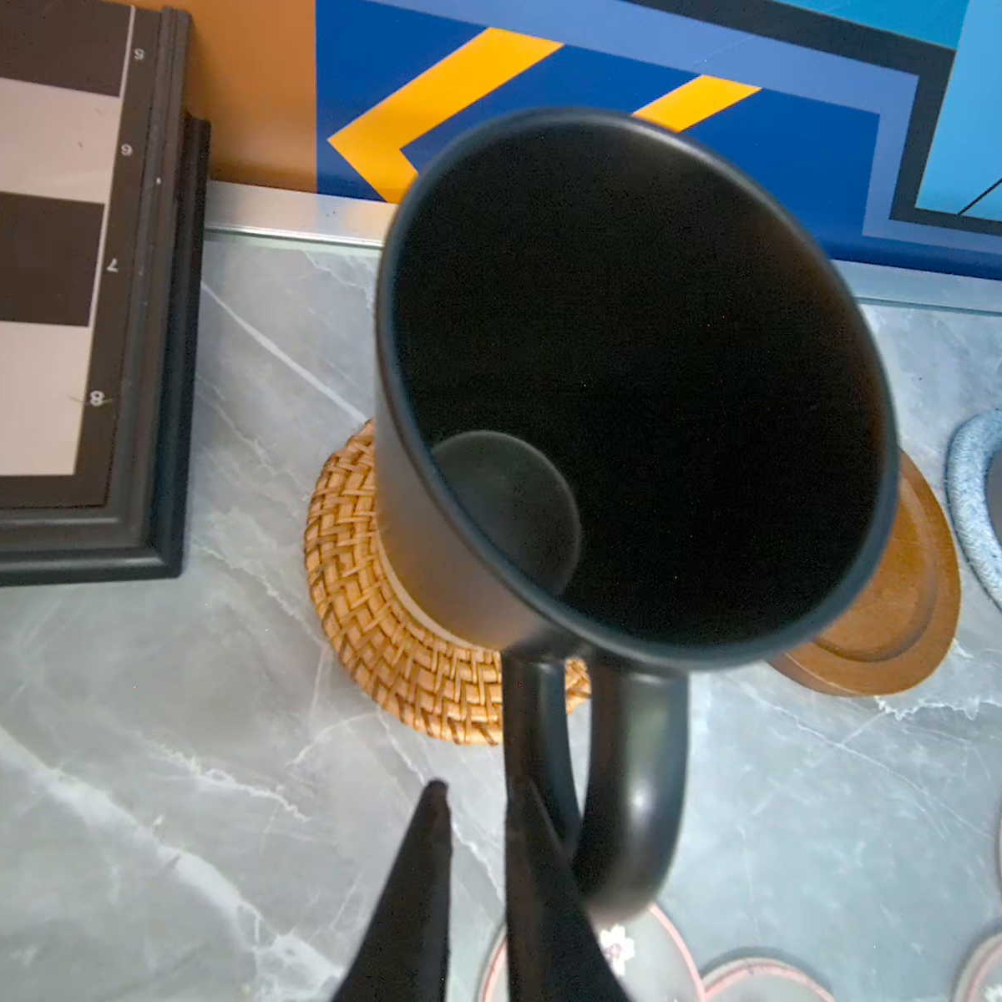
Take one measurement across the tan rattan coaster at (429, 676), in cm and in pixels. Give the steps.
Physical size: about 8.5 cm
Opposite edges: (320, 476), (466, 744)
Size in the image = sqrt((466 - 320)^2 + (744 - 476)^2) = 305 px
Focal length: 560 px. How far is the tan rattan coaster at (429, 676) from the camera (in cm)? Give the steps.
Distance from the camera = focal length * physical size / size in the image = 560 * 8.5 / 305 = 15.6 cm
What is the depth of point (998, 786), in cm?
20.6
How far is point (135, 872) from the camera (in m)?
0.14
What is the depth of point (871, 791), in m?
0.19
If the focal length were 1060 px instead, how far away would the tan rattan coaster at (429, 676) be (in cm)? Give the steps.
Distance from the camera = focal length * physical size / size in the image = 1060 * 8.5 / 305 = 29.5 cm
